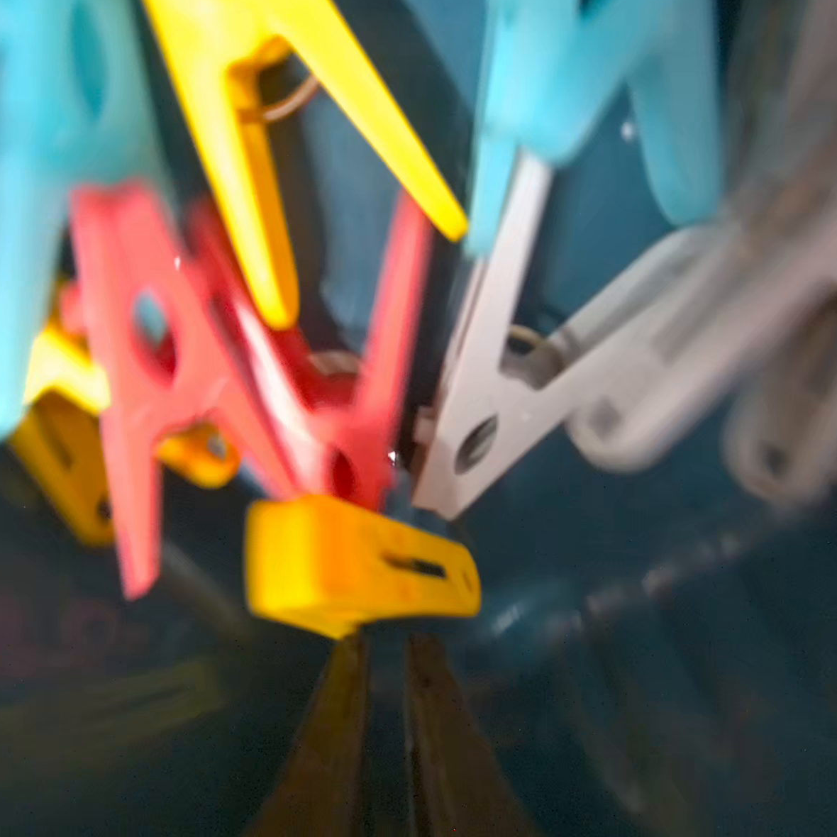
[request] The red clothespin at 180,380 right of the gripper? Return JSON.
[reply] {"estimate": false}
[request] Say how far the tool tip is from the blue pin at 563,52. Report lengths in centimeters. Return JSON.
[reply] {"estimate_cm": 10.0}
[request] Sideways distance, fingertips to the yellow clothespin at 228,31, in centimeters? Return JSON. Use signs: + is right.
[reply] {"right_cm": -2.3}
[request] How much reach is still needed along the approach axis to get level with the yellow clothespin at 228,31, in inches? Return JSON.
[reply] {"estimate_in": 0.3}
